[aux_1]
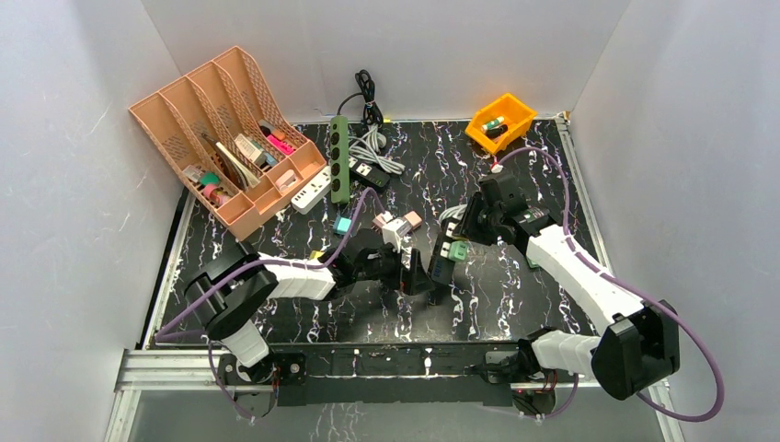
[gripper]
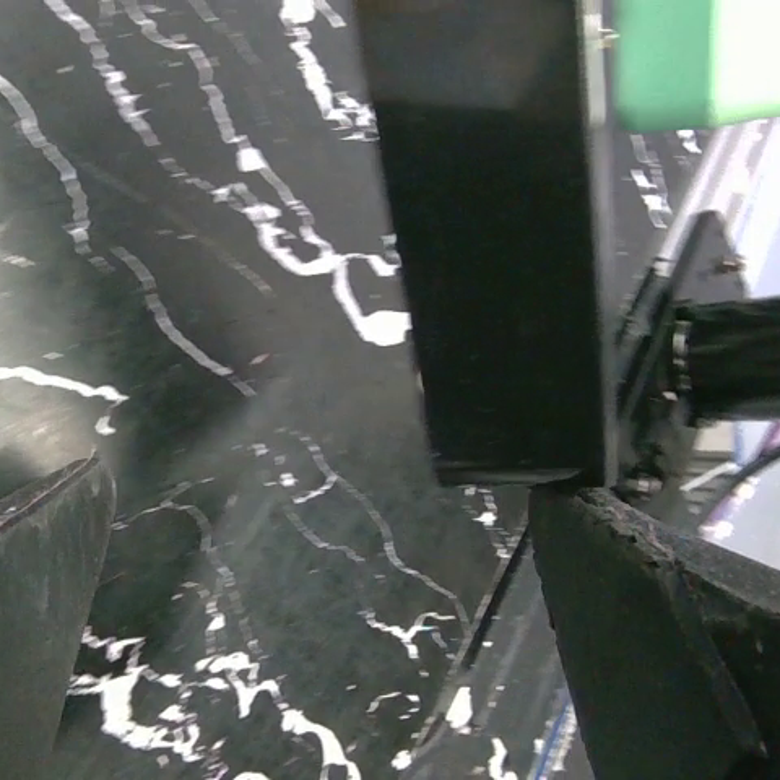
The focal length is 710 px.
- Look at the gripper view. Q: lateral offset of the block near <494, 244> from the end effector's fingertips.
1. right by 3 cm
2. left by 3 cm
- 1.
